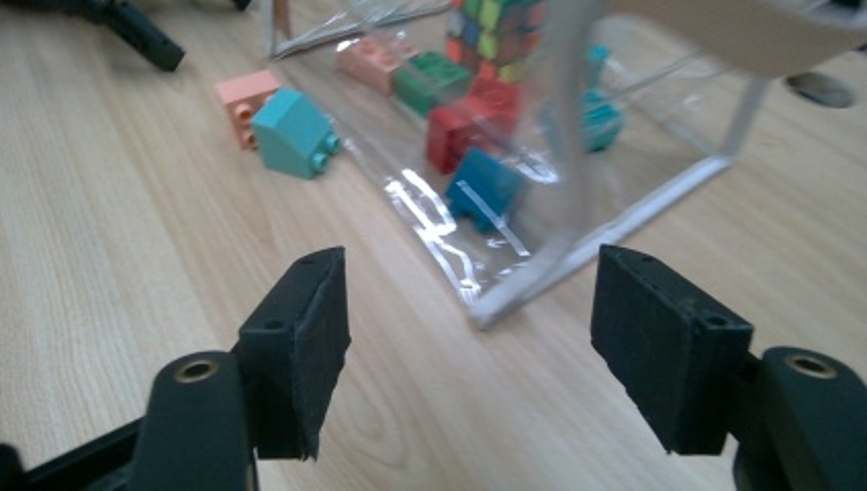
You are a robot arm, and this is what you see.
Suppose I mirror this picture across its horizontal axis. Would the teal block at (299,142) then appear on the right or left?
left
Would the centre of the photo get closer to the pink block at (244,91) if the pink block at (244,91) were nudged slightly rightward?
yes
